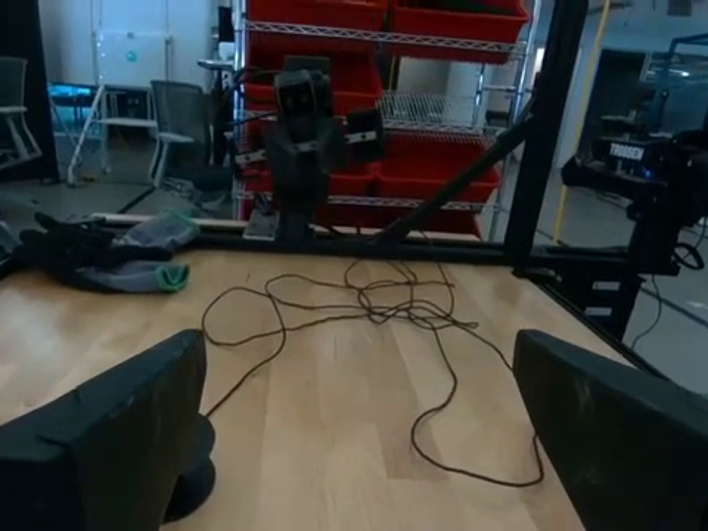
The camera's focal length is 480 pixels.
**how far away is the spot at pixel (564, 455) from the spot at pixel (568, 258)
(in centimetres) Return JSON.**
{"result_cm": 77.4}

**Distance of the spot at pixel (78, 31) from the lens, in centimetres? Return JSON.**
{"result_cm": 389.5}

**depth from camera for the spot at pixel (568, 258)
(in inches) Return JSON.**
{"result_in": 31.5}

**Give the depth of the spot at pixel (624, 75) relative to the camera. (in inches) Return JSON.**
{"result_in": 158.5}

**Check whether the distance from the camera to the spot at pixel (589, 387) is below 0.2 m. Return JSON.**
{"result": true}

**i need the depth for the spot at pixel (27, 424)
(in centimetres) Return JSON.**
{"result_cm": 6.0}

